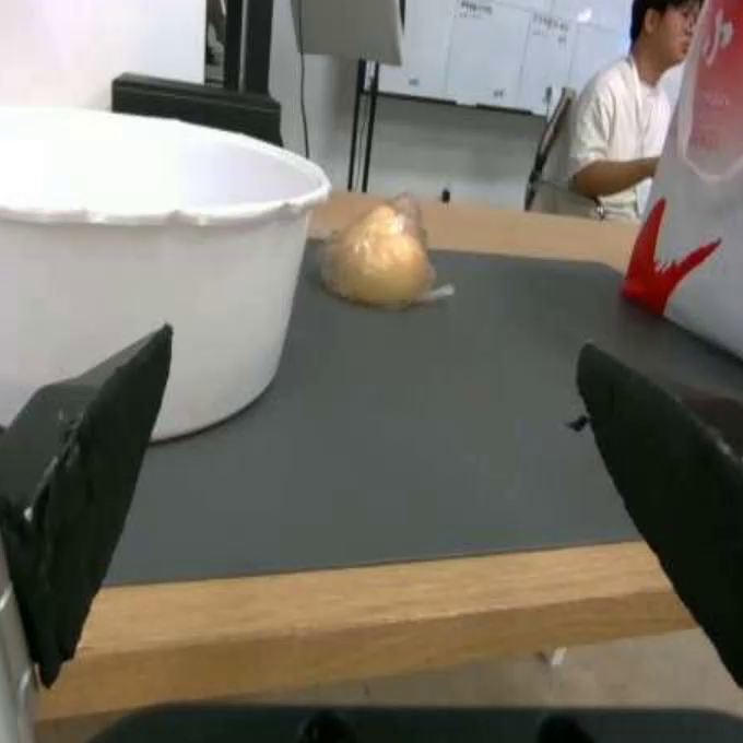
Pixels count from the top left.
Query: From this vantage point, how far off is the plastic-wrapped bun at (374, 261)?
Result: 43.6 centimetres
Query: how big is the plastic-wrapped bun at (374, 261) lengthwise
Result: 8.9 centimetres
